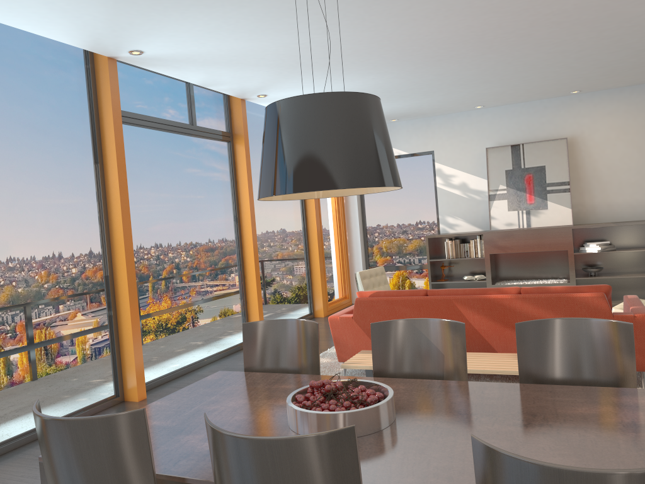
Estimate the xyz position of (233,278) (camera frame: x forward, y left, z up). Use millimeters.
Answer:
(6994, 1116, -522)

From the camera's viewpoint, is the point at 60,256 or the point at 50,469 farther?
the point at 60,256

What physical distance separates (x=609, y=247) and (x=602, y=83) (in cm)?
234

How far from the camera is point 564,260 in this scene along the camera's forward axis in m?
8.13

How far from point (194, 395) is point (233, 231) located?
447cm

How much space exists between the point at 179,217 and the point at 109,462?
15.1ft

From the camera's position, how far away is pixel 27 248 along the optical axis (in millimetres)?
4400

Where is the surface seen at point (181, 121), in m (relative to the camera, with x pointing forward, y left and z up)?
(6.25, 1.58, 1.29)

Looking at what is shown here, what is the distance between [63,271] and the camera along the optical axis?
4.70 meters

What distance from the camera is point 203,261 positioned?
6.46 meters

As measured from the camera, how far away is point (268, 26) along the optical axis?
15.1 feet

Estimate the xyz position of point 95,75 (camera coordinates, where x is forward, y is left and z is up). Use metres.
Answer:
(5.11, 2.08, 1.47)

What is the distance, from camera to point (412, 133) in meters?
9.62

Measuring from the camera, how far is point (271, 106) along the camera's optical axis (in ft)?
6.76

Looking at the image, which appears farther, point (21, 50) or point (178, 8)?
point (21, 50)

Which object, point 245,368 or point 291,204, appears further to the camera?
point 291,204

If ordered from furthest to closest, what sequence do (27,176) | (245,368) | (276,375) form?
(27,176), (245,368), (276,375)

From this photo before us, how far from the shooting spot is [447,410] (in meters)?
2.21

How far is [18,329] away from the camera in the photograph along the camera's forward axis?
14.1 ft

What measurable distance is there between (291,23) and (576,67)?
161 inches

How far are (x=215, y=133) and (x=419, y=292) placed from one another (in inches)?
133

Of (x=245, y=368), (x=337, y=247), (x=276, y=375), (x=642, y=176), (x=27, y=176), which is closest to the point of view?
(x=276, y=375)

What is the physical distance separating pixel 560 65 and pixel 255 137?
13.0ft
